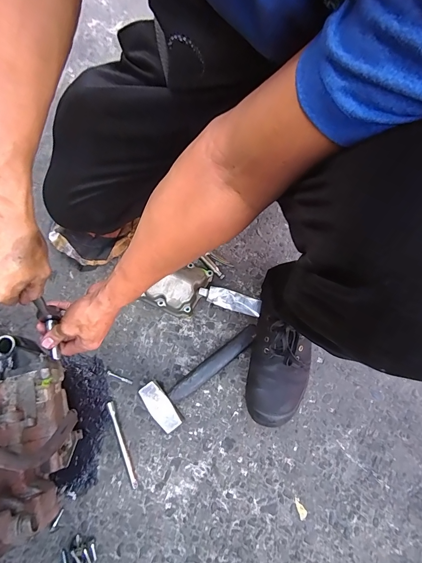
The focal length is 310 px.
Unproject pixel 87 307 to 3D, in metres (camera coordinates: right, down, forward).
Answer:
(-0.168, 0.037, 0.438)

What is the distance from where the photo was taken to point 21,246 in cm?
34.0

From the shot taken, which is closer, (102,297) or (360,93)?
(360,93)

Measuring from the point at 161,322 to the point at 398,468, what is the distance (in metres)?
0.510

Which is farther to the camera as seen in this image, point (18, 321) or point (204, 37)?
point (18, 321)

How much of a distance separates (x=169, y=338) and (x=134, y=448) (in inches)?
7.93

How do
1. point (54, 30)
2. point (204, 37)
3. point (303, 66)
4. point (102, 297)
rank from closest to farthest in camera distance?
1. point (303, 66)
2. point (54, 30)
3. point (204, 37)
4. point (102, 297)

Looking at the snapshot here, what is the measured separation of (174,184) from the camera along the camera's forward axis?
0.308 metres

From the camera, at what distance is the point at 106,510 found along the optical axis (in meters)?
0.512

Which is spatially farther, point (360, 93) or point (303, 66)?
point (303, 66)

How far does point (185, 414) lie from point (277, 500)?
0.217 m

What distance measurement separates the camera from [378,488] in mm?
506

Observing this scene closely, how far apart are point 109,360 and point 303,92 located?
21.74 inches

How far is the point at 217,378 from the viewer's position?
22.95 inches

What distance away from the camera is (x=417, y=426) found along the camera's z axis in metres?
0.535

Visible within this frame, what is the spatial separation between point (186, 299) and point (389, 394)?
0.426 meters

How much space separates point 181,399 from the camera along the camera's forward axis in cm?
55.0

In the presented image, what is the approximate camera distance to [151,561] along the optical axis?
1.587 feet

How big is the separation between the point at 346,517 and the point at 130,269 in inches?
21.41

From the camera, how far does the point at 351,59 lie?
6.01 inches

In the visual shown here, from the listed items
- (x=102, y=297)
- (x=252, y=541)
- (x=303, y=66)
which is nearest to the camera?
(x=303, y=66)

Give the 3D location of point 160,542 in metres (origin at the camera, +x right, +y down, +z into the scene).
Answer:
(-0.084, 0.429, 0.493)

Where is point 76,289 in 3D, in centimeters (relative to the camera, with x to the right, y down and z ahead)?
(-27.2, 1.9, 65.3)
